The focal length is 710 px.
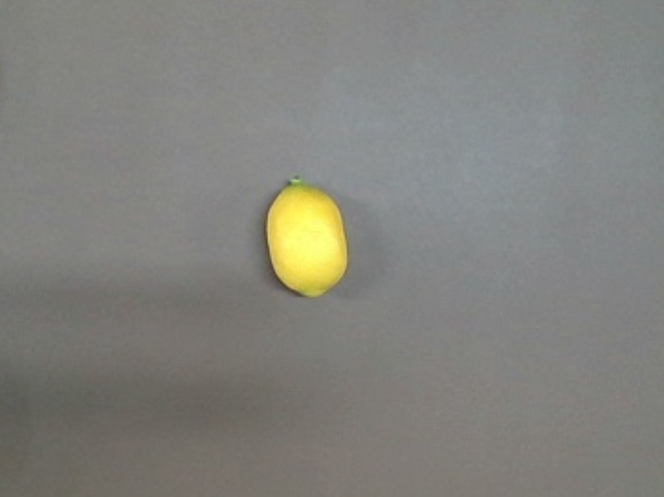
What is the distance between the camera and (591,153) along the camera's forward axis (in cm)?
59.1

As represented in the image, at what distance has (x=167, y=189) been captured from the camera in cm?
58.4

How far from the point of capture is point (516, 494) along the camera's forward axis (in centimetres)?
60.7

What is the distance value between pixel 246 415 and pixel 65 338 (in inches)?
6.57

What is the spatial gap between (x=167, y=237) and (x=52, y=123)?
131 millimetres

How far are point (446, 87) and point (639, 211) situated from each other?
0.622ft

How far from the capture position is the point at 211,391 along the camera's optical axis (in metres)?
0.594

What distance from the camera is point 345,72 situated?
0.582 meters

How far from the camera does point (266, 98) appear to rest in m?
0.582

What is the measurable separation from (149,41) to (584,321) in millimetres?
425

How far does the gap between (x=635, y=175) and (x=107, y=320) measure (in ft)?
1.488

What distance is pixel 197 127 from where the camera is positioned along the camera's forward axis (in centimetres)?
58.1

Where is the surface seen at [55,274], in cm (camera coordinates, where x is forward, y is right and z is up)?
(58.4, -23.1, -2.2)

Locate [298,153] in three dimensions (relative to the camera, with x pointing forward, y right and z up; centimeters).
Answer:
(58.5, -2.8, 7.7)

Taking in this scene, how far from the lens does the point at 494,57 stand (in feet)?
1.918

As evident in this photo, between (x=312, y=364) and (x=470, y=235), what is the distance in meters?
0.169

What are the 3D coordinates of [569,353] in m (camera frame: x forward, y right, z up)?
(0.600, 0.200, -0.089)

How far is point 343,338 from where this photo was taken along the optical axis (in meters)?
0.595
